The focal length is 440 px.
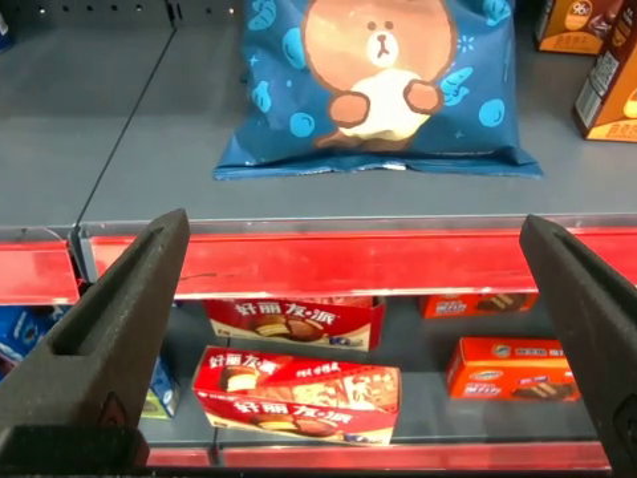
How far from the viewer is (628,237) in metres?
0.24

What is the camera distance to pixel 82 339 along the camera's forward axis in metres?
0.08

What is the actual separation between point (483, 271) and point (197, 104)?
0.761 ft

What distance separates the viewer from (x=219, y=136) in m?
0.29

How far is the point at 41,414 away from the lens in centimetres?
6.4

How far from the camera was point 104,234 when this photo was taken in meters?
0.25

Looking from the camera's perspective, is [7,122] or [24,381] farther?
[7,122]

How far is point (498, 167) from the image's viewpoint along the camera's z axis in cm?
26.3

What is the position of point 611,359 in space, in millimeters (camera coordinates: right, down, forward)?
(56, 23, 81)

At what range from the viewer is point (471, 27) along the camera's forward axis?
0.706 feet

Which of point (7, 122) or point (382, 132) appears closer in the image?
point (382, 132)

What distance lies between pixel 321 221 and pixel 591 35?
11.72 inches

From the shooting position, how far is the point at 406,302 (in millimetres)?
657

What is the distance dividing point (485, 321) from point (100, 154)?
55.1cm

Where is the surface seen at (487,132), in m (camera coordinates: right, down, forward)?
(0.094, -0.059, 0.237)

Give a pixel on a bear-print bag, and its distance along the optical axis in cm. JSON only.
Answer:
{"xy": [376, 80], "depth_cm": 21.7}

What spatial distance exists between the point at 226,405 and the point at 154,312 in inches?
17.26

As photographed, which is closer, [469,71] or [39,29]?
[469,71]
